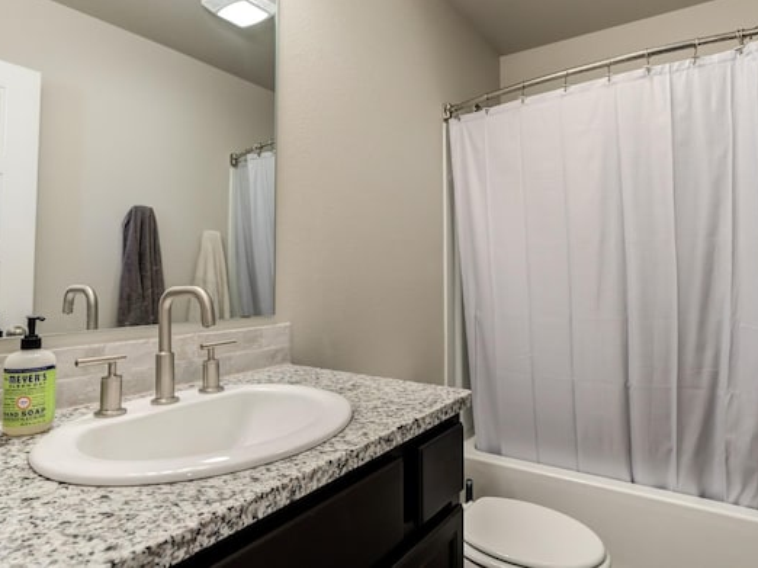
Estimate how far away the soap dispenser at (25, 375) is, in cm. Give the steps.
Opposite edges: (29, 316), (28, 435)
Real size: about 17.9 cm
Apparent size = sqrt((29 - 28)^2 + (435 - 316)^2) = 119 px
Focal length: about 470 px
Depth = focal length * real size / apparent size = 470 * 17.9 / 119 = 70.7 cm
